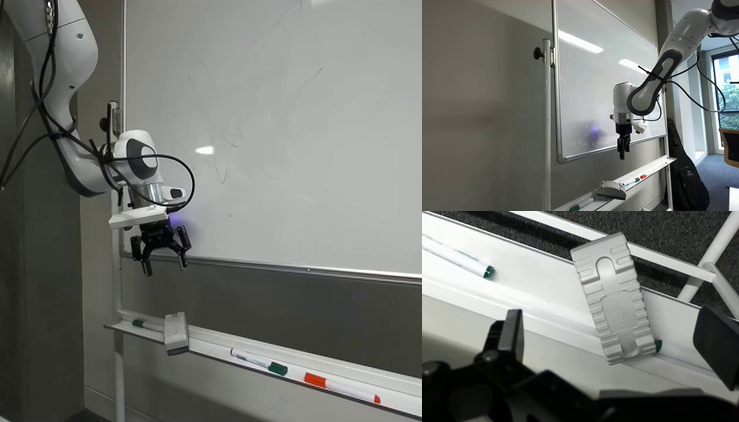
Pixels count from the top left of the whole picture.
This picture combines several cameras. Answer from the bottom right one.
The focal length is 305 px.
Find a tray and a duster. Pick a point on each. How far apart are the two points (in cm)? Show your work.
Tray: at (541, 279), depth ~ 33.6 cm
Duster: at (615, 301), depth ~ 28.0 cm
Gap across the image ~ 7.7 cm
Depth gap = 33.6 - 28.0 = 5.6 cm
Total distance = sqrt(gap across the image**2 + depth gap**2) = sqrt(7.7**2 + 5.6**2) = 9.5 cm
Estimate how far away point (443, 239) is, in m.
0.334
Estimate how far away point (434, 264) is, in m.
0.345
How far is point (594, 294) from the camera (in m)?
0.278
